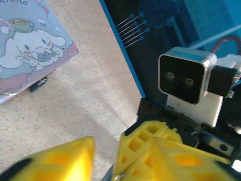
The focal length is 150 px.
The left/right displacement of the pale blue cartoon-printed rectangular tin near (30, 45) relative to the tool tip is 14 centimeters to the left.
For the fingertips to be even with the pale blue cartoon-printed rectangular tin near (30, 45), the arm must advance 15 centimeters.
